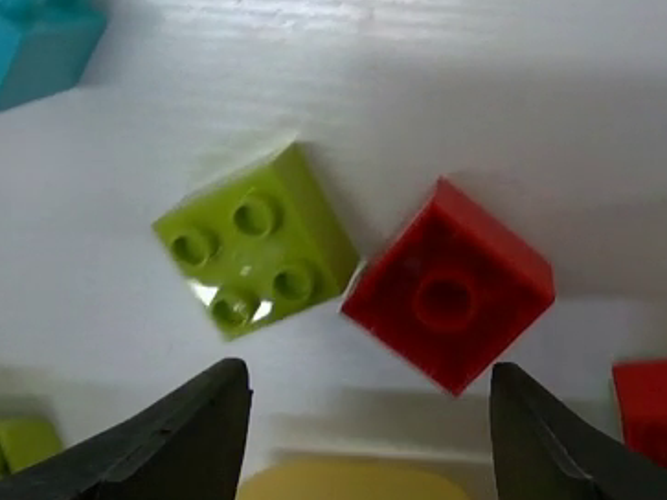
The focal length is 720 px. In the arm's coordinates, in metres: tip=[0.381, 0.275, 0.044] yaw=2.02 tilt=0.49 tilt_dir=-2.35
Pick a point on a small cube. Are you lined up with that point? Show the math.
Small cube: at (458, 285)
Where the gripper would land: (374, 358)
Offset right in the image ≈ 0.017 m
Offset up in the image ≈ 0.017 m
Image right, in the arm's axes = (cos(yaw), sin(yaw)) = (cos(2.02), sin(2.02)) = (-0.434, 0.901)
Image up, in the arm's axes = (-sin(yaw), cos(yaw)) = (-0.901, -0.434)
Move = offset right × image right + offset up × image up = 0.017 × (-0.434, 0.901) + 0.017 × (-0.901, -0.434) = (-0.023, 0.008) m
New position = tip + move = (0.381, 0.275) + (-0.023, 0.008) = (0.358, 0.283) m
Distance to move = √((-0.023)² + 0.008²) = 0.024 m
Lined up (within 0.02 m)? 0.024 ≥ 0.02, so no
